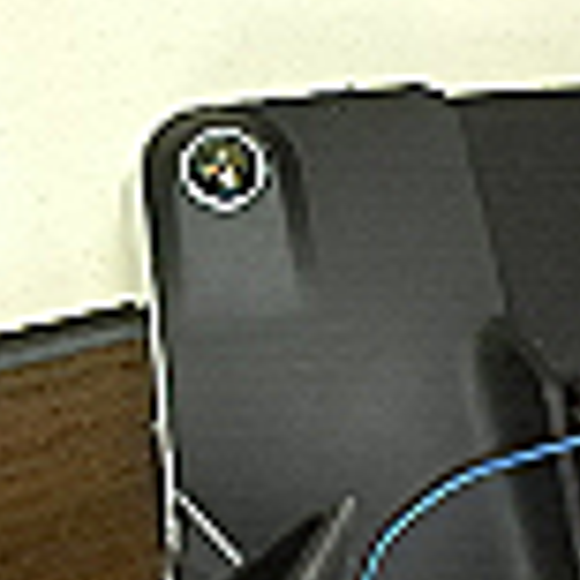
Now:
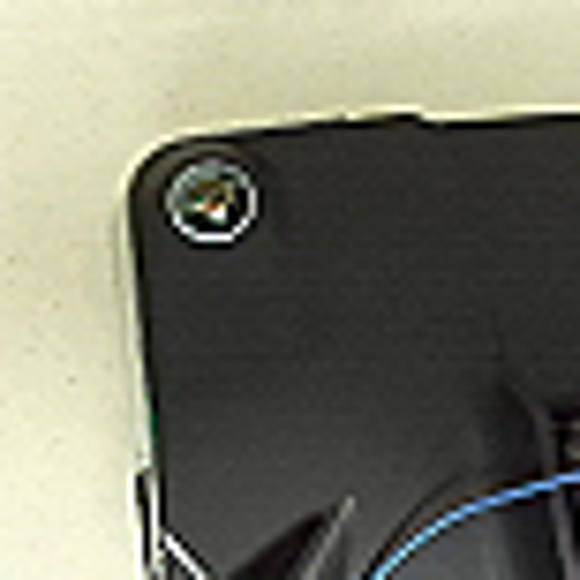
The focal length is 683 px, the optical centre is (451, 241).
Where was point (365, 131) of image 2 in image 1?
[374, 101]
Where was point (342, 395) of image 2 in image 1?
[352, 360]
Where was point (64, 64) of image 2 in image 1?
[72, 39]
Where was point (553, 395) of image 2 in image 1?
[560, 365]
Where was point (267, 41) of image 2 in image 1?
[274, 18]
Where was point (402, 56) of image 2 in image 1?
[409, 34]
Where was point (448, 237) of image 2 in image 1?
[456, 205]
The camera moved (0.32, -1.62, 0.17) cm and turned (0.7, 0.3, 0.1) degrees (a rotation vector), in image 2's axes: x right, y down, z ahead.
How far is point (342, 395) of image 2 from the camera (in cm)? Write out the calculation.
Same point in image 1: (352, 360)
Lens distortion: small
Corrected for the turn = (352, 360) rotated by (-0.7, -0.3, -0.1) degrees = (348, 369)
Disparity in y = 369 - 395 = -26 px
Pixels from centre = 369 - 241 = 128 px
Depth = (focal length * move down - pixels from centre * move ahead) / disparity = (683 * (-1.62) - 128 * 0.17) / (-26) = (-1106.46 - 21.76) / (-26) = -1128.22 / (-26) = 43.4 cm
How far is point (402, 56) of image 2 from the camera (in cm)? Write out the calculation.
Same point in image 1: (409, 34)
Lens distortion: small
Corrected for the turn = (409, 34) rotated by (-0.7, -0.3, -0.1) degrees = (405, 43)
Disparity in y = 43 - 56 = -13 px
Pixels from centre = 43 - 241 = -198 px
Depth = (focal length * move down - pixels from centre * move ahead) / disparity = (683 * (-1.62) - (-198) * 0.17) / (-13) = (-1106.46 - (-33.66)) / (-13) = -1072.8 / (-13) = 82.5 cm
